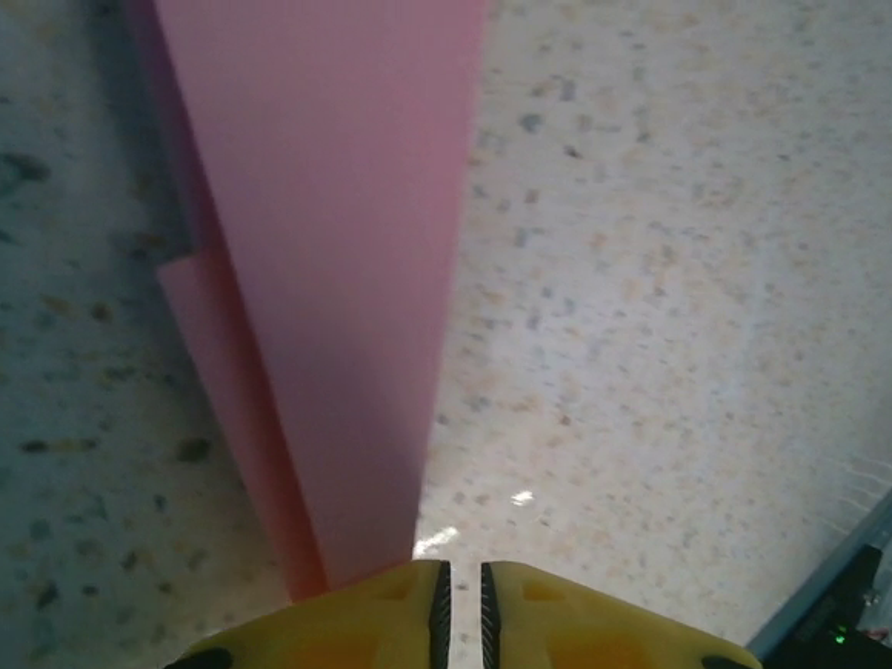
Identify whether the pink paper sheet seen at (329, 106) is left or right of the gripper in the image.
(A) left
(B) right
A
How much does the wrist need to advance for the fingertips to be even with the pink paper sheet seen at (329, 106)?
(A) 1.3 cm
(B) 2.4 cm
A
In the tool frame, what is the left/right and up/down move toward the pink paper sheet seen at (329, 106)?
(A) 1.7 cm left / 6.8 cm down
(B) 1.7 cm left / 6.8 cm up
B
